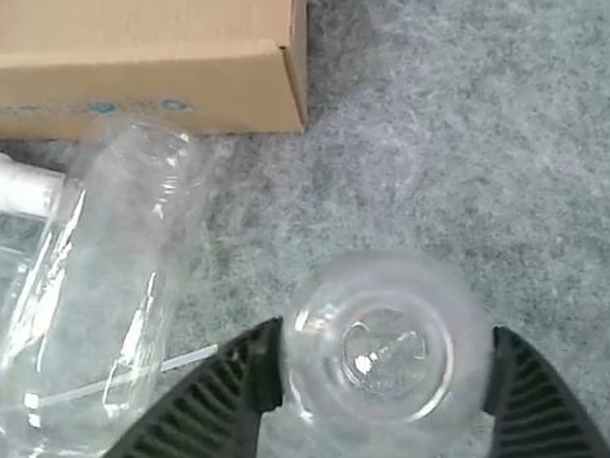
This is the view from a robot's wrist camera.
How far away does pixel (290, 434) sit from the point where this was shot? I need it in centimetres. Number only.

18.5

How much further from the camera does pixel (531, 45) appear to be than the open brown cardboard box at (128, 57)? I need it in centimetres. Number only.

3.2

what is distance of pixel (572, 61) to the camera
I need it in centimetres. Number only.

20.1

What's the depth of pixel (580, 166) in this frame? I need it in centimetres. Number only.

19.1

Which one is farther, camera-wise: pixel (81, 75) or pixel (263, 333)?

pixel (81, 75)

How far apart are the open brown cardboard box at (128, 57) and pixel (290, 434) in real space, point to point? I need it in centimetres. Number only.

12.5

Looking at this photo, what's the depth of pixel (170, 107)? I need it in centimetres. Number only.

19.7

